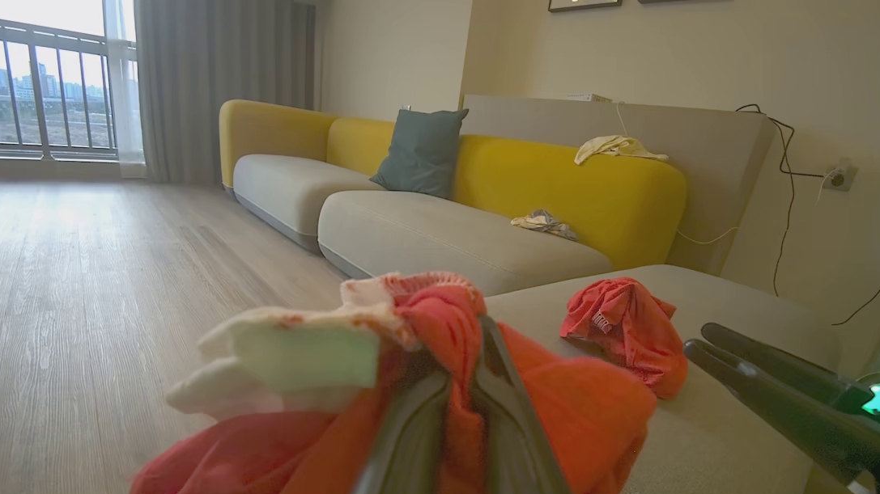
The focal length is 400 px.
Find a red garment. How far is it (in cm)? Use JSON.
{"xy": [617, 318], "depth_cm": 51.7}
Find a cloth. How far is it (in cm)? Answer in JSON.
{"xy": [610, 144], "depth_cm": 149.8}
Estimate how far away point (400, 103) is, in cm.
275.4
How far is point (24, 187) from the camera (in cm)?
222.1
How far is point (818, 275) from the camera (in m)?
1.38
